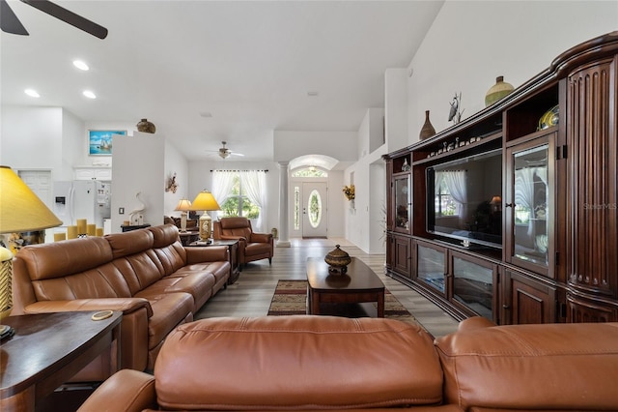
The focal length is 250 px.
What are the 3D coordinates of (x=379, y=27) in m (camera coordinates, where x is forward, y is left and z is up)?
(3.49, -0.97, 2.45)

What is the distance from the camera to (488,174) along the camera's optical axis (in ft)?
7.89

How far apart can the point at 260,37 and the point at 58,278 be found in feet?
11.7

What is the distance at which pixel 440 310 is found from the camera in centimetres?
279

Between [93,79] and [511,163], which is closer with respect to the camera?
[511,163]

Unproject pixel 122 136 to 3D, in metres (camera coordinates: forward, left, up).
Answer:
(4.05, 2.98, 1.10)

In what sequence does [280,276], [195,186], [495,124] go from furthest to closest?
1. [195,186]
2. [280,276]
3. [495,124]

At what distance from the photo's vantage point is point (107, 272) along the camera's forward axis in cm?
207

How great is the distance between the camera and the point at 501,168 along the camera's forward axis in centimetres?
219

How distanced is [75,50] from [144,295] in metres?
4.22

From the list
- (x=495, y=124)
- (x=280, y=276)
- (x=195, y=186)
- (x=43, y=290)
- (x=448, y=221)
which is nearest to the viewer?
(x=43, y=290)

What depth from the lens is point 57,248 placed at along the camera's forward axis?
5.65 ft

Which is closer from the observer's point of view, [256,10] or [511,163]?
[511,163]

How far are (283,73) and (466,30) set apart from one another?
2.71 m

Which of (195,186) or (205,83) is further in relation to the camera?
(195,186)

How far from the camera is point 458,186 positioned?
2.86m

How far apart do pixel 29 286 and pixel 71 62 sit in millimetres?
4511

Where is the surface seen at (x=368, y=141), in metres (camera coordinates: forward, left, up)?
(5.85, -1.37, 1.48)

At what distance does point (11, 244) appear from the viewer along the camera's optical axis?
199 centimetres

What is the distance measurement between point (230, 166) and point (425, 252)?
24.0 ft

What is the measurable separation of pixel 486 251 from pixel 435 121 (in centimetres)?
212

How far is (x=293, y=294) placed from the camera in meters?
3.30

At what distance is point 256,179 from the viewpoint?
885 cm
